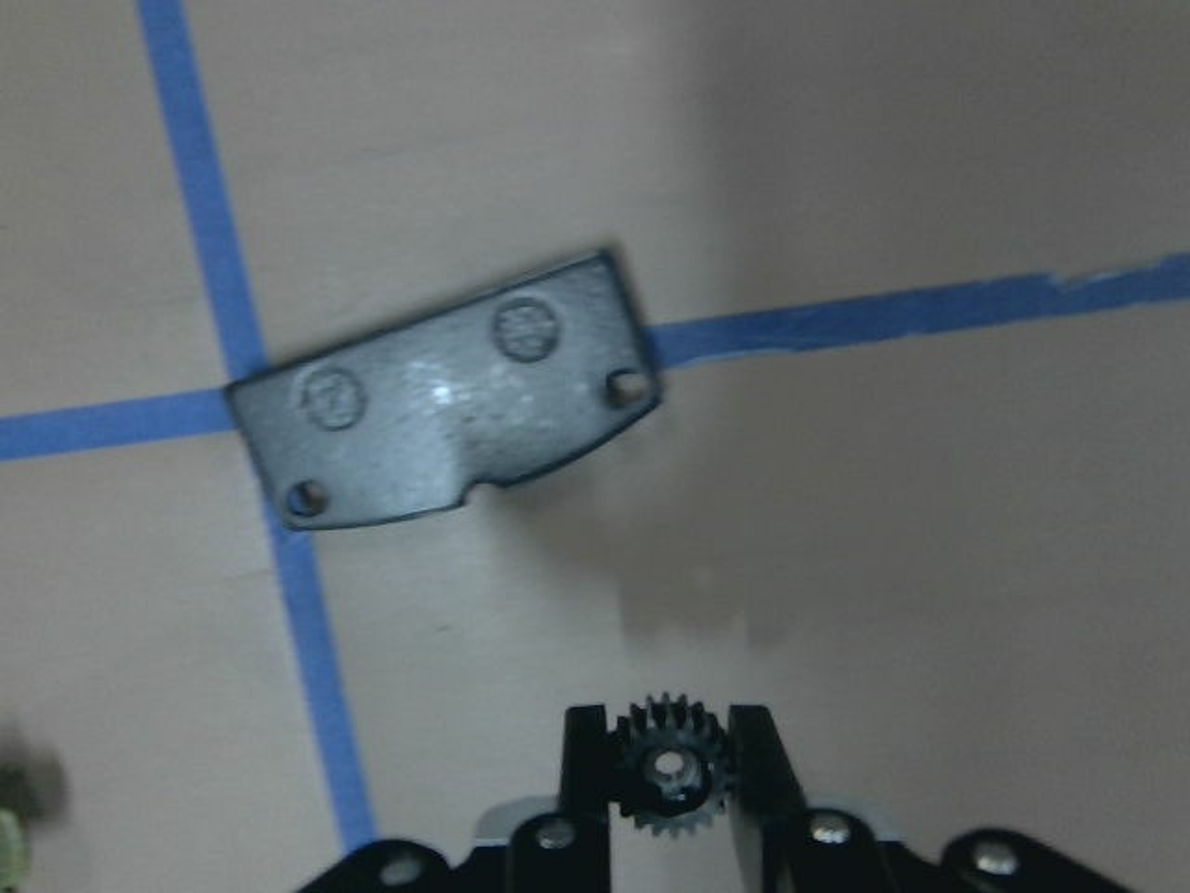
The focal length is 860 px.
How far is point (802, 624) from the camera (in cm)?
20.0
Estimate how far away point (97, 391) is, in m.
0.196
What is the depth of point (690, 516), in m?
0.197
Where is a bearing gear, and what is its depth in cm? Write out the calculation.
Location: (672, 745)
Opposite edges: (618, 770), (727, 759)
Span in the image = √((727 − 618)² + (770 − 759)²) = 110 px
Real span ≈ 1.8 cm
Depth = focal length × real span ÷ span in the image = 860 × 1.8 ÷ 110 = 14.1 cm
